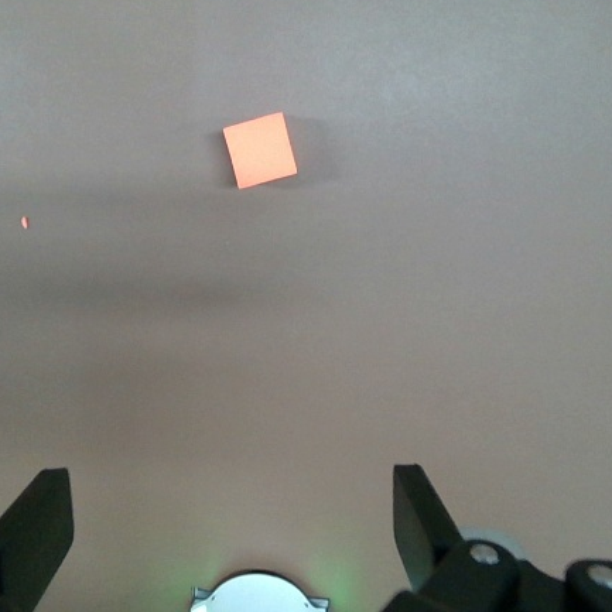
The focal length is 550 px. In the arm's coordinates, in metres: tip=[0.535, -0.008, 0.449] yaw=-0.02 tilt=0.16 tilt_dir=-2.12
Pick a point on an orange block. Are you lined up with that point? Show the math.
Orange block: at (260, 151)
Spot straight below the gripper: (288, 224)
Gap right in the image ≈ -0.025 m
Gap up in the image ≈ 0.082 m
Image right, in the arm's axes = (cos(yaw), sin(yaw)) = (cos(-0.02), sin(-0.02)) = (1.000, -0.020)
Image up, in the arm's axes = (-sin(yaw), cos(yaw)) = (0.020, 1.000)
Move = gap right × image right + gap up × image up = -0.025 × (1.000, -0.020) + 0.082 × (0.020, 1.000) = (-0.023, 0.083) m
Target = tip + move = (0.535, -0.008) + (-0.023, 0.083) = (0.512, 0.075) m
Length of the move = √((-0.023)² + 0.083²) = 0.086 m
Lined up (within 0.02 m)? 0.086 ≥ 0.02, so no
